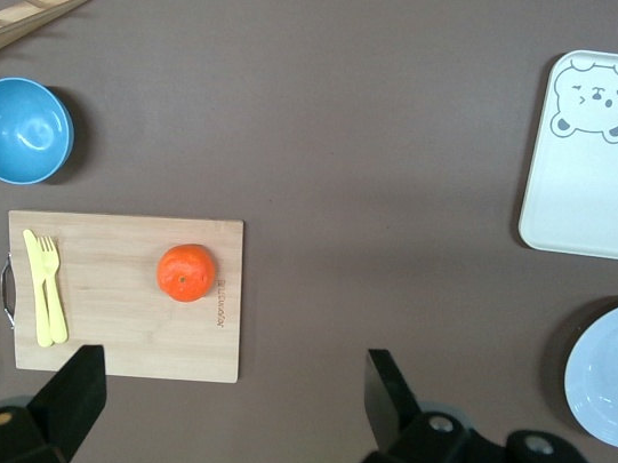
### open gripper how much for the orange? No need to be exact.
approx. 8 centimeters

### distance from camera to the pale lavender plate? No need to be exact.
approx. 63 centimeters

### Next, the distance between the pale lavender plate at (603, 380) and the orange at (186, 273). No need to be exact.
approx. 61 centimeters

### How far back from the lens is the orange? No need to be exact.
approx. 57 centimeters

